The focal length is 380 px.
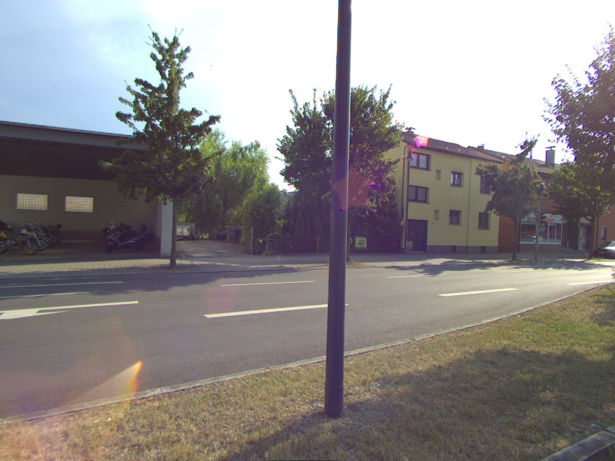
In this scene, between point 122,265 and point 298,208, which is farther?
point 298,208

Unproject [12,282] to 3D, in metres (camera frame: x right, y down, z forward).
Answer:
(-7.53, 1.28, 9.64)

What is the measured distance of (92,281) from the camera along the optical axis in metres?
10.0

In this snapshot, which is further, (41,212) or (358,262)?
(41,212)

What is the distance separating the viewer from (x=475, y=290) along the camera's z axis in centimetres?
990

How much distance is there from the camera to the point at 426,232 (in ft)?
87.7

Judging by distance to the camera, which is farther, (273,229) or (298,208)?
(298,208)

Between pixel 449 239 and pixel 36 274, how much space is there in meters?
25.1

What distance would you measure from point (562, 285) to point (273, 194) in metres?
18.0

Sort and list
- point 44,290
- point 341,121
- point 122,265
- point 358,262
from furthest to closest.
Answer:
point 358,262
point 122,265
point 44,290
point 341,121

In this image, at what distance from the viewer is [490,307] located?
748 centimetres

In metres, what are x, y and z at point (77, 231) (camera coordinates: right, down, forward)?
(-19.56, 0.05, 32.13)

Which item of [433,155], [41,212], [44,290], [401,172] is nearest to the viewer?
[44,290]

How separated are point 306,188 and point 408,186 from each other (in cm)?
1078

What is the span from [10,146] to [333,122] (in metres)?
20.7

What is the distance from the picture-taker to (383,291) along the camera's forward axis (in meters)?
9.50

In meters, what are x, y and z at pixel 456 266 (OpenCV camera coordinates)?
(6.72, 1.55, 17.03)

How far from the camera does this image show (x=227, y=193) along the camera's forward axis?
2776 centimetres

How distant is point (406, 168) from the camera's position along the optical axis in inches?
1004

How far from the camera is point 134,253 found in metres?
17.1

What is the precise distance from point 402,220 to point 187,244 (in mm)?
13778

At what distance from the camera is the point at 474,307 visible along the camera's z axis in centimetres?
755

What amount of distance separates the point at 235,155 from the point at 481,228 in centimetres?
2026
